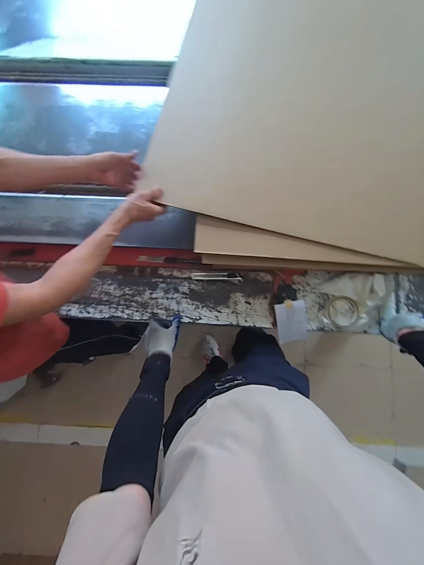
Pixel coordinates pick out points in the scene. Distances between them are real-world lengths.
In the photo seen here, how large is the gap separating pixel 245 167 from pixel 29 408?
54.60 inches

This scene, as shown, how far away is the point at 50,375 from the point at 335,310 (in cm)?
127.7

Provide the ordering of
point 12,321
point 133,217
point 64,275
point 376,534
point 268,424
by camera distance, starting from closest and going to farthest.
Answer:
point 376,534 < point 268,424 < point 12,321 < point 64,275 < point 133,217

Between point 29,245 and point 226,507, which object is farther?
point 29,245

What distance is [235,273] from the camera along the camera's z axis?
647 mm

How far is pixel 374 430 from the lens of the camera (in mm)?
1050

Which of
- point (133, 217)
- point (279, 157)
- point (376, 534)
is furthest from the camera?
point (279, 157)

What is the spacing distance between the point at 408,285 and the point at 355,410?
80.5 cm

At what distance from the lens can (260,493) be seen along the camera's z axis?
222 millimetres

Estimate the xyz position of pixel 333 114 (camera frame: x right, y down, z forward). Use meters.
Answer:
(0.243, -0.338, 0.475)

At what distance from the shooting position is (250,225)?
611 millimetres

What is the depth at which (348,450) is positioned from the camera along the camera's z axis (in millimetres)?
269

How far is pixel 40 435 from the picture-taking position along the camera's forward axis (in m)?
1.116

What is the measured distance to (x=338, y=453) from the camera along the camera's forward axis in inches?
10.12

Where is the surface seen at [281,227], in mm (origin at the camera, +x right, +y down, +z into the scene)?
(172, -136, 587)

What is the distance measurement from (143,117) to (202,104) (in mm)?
234

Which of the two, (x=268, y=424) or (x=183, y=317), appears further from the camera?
(x=183, y=317)

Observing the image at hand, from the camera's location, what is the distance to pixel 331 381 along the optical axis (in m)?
1.136

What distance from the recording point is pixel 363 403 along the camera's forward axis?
1077mm

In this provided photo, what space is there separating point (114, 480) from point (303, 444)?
0.263 m

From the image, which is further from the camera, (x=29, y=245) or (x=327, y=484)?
(x=29, y=245)

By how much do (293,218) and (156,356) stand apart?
17.75 inches

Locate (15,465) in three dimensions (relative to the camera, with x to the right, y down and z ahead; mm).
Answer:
(-887, 823, 1065)
